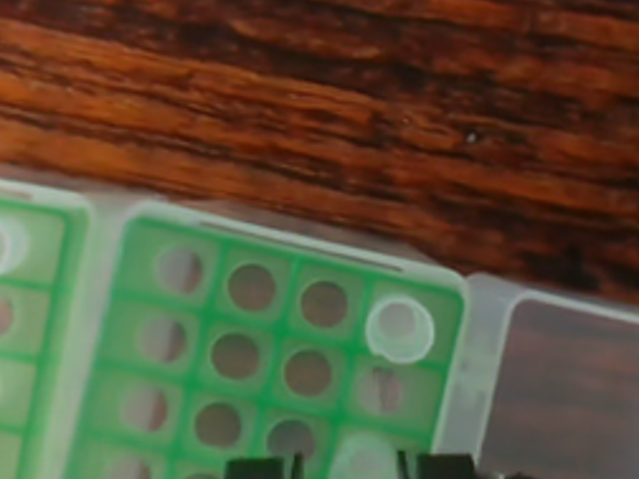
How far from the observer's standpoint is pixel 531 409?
0.39m

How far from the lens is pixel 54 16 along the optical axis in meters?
0.40

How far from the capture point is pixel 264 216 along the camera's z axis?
401 millimetres

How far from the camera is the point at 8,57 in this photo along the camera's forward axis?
40.2 centimetres

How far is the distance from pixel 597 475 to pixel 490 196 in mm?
101

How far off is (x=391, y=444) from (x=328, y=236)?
136mm

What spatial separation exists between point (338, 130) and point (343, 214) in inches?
1.16

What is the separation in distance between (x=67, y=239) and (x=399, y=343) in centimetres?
8.0

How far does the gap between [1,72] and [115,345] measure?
168 millimetres

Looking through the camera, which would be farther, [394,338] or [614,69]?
[614,69]

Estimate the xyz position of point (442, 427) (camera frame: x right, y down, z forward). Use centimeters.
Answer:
(2.9, 4.4, 27.0)

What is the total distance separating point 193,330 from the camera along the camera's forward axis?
0.890ft

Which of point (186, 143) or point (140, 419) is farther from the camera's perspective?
point (186, 143)

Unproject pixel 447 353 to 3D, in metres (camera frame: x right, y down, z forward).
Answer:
(0.030, 0.027, 0.269)

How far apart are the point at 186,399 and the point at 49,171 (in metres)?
0.16

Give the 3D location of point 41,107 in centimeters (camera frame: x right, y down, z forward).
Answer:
(-9.7, -4.6, 40.3)

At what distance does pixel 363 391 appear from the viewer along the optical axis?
270mm

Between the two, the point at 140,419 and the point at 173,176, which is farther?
the point at 173,176

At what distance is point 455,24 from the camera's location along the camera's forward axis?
15.57 inches

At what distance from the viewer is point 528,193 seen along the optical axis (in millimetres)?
398

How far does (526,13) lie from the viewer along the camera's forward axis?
394mm
